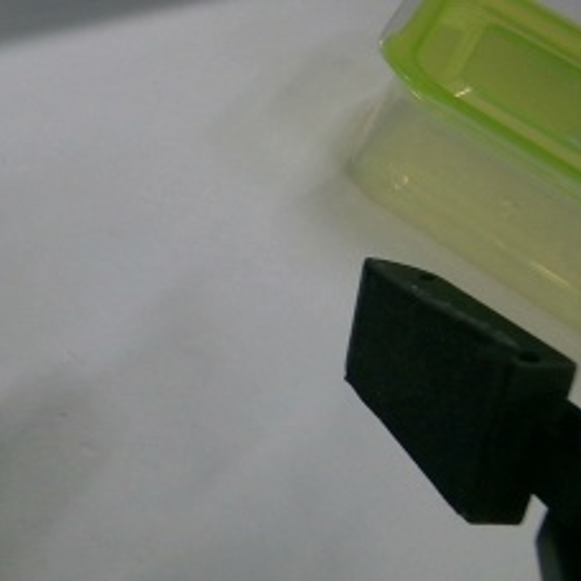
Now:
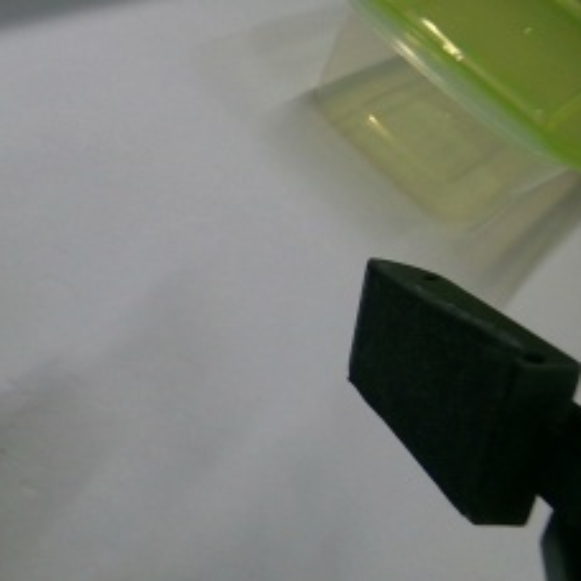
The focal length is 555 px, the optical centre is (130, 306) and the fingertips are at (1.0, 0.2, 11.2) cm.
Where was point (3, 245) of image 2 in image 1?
[22, 252]
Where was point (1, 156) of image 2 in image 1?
[24, 169]
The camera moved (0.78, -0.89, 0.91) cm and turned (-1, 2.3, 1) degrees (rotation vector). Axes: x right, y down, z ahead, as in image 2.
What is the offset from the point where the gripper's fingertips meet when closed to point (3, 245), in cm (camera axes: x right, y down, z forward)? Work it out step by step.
Match in image 1: (22, 252)
Lens distortion: small
Without the rotation = (22, 252) rotated by (1, -2.3, -1) degrees = (-3, 244)
Shift in x = -3 - 3 = -6 px, too small to triangulate
Estimated depth ≈ 15.4 cm
Right of the camera = (x - centre x) × depth / focal length = (3 - 130) × 15.4 / 555 = -3.5 cm
Down from the camera = (y - centre y) × depth / focal length = (245 - 306) × 15.4 / 555 = -1.7 cm
From the fingertips = (right, down, depth) - fingertips = (-3.5, -1.7, 15.4) - (1.0, 0.2, 11.2) = (-4.5, -1.9, 4.2) cm
If I closed now, would that point be between the fingertips? no
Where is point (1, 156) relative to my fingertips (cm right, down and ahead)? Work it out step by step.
Match in image 1: (24, 169)
Lens distortion: small
Without the rotation = (24, 169) rotated by (1, -2.3, -1) degrees = (-2, 160)
Shift in y = 160 - 156 = 4 px, too small to triangulate
Estimated depth ≈ 17.2 cm
Right of the camera = (x - centre x) × depth / focal length = (1 - 130) × 17.2 / 555 = -4.0 cm
Down from the camera = (y - centre y) × depth / focal length = (156 - 306) × 17.2 / 555 = -4.6 cm
From the fingertips = (right, down, depth) - fingertips = (-4.0, -4.6, 17.2) - (1.0, 0.2, 11.2) = (-5.0, -4.8, 6.0) cm
If I closed now, would that point be between the fingertips? no
